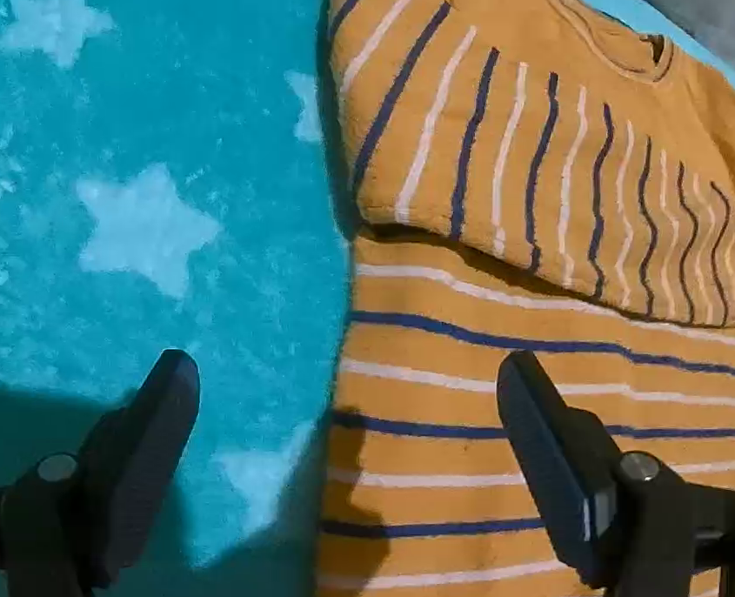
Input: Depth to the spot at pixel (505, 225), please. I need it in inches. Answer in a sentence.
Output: The camera is 8.9 in from the spot at pixel (505, 225).
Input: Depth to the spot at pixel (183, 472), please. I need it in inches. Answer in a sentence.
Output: The camera is 6.8 in from the spot at pixel (183, 472).
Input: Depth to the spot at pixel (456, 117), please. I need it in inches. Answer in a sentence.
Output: The camera is 9.2 in from the spot at pixel (456, 117).
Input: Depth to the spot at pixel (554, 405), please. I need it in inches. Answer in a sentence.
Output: The camera is 3.8 in from the spot at pixel (554, 405).
